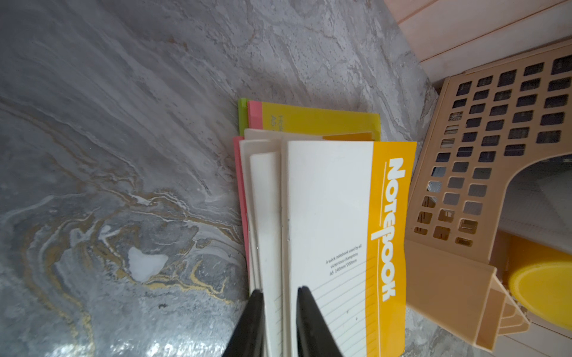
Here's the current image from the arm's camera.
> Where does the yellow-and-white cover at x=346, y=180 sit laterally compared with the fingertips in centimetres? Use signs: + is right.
+4.6
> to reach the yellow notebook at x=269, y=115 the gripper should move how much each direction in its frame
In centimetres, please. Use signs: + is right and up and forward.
-0.9, +6.3, +8.7
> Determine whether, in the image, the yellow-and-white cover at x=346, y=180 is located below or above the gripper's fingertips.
above
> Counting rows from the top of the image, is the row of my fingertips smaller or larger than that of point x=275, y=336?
smaller
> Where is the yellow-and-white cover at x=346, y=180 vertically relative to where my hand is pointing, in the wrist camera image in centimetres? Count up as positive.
+2.5
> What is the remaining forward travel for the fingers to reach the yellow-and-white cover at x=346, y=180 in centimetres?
6.4
